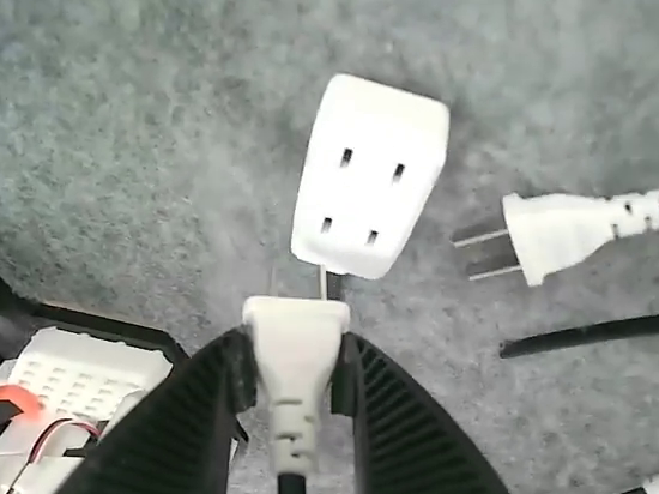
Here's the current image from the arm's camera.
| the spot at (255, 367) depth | 5 in |
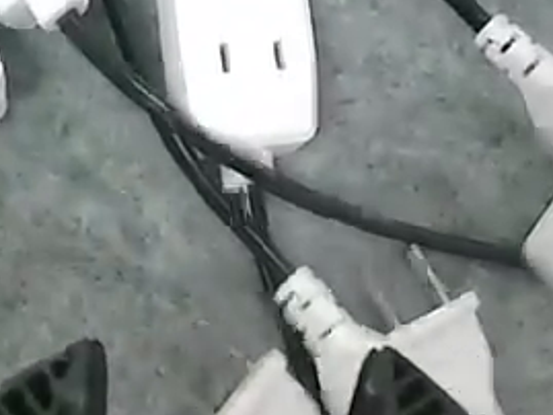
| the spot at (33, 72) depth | 8 in |
